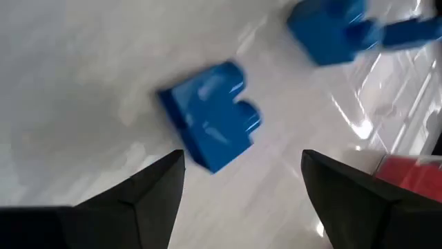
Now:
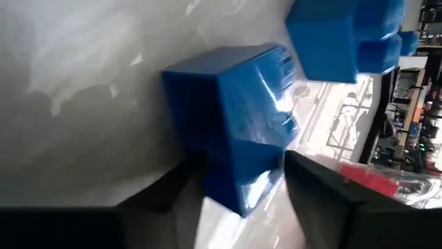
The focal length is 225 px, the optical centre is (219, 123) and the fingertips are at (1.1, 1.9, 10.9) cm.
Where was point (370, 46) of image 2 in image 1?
[353, 31]
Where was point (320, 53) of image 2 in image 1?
[318, 42]
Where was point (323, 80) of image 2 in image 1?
[331, 63]
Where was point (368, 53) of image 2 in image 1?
[352, 36]
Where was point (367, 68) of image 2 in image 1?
[355, 47]
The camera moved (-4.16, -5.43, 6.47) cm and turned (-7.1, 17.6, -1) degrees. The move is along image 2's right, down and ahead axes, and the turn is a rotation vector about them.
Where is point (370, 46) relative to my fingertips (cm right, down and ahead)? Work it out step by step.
Match in image 1: (353, 31)
Lens distortion: small
Corrected for the turn = (353, 31) rotated by (7.1, -17.6, 1) degrees = (278, 12)
Shift in x = 278 - 370 = -92 px
Pixels from centre = 278 - 219 = 59 px
Depth = (focal length * move right - pixels from centre * move ahead) / shift = (225 * (-4.16) - 59 * 6.47) / (-92) = (-936 - 381.73) / (-92) = -1317.73 / (-92) = 14.3 cm
Right of the camera = (x - centre x) * depth / focal length = (370 - 219) * 14.3 / 225 = 9.6 cm
Down from the camera = (y - centre y) * depth / focal length = (46 - 123) * 14.3 / 225 = -4.9 cm
Offset = (right, down, depth) - fingertips = (9.6, -4.9, 14.3) - (1.1, 1.9, 10.9) = (8.5, -6.8, 3.4) cm
Would closing now pinch that exact spot? no
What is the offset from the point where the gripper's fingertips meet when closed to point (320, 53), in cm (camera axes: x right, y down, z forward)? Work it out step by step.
Match in image 1: (318, 42)
Lens distortion: small
Corrected for the turn = (318, 42) rotated by (7.1, -17.6, 1) degrees = (248, 18)
Shift in x = 248 - 320 = -72 px
Pixels from centre = 248 - 219 = 29 px
Depth = (focal length * move right - pixels from centre * move ahead) / shift = (225 * (-4.16) - 29 * 6.47) / (-72) = (-936 - 187.63) / (-72) = -1123.63 / (-72) = 15.6 cm
Right of the camera = (x - centre x) * depth / focal length = (320 - 219) * 15.6 / 225 = 7.0 cm
Down from the camera = (y - centre y) * depth / focal length = (53 - 123) * 15.6 / 225 = -4.9 cm
Offset = (right, down, depth) - fingertips = (7.0, -4.9, 15.6) - (1.1, 1.9, 10.9) = (5.9, -6.8, 4.7) cm
Would closing now pinch that exact spot? no
